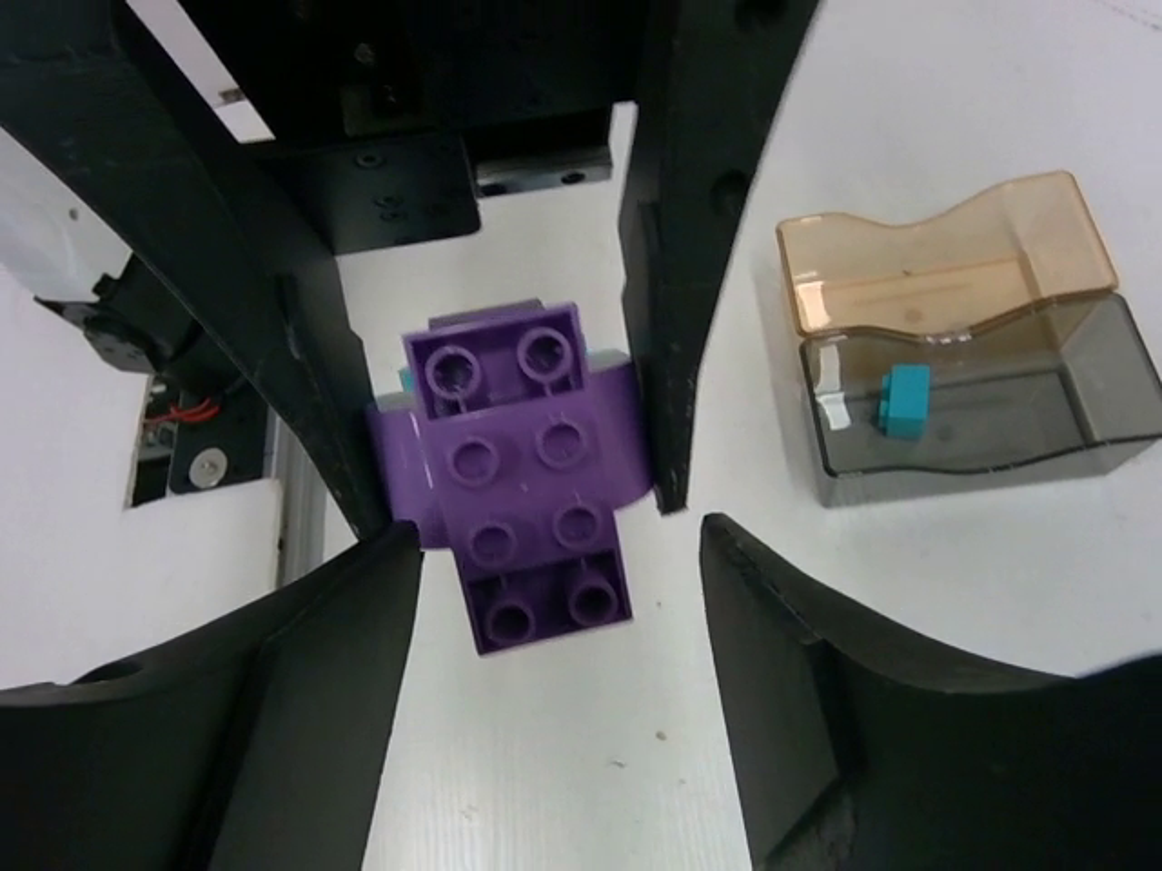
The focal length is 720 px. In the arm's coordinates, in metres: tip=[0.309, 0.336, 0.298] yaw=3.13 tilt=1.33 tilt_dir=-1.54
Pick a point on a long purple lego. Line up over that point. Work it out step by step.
Long purple lego: pixel (514, 452)
Going straight down, the gripper lands at: (559, 533)
Gap right in the image ≈ -0.003 m
Gap up in the image ≈ 0.009 m
Image right, in the arm's axes = (cos(yaw), sin(yaw)) = (cos(3.13), sin(3.13)) = (-1.000, 0.012)
Image up, in the arm's axes = (-sin(yaw), cos(yaw)) = (-0.012, -1.000)
Move = gap right * image right + gap up * image up = -0.003 * (-1.000, 0.012) + 0.009 * (-0.012, -1.000) = (0.003, -0.009) m
Goal = tip + move = (0.309, 0.336) + (0.003, -0.009) = (0.312, 0.327) m
Length of the move = sqrt(0.003^2 + (-0.009)^2) = 0.009 m
Lined up already (within 0.02 m)? 0.009 < 0.02, so yes
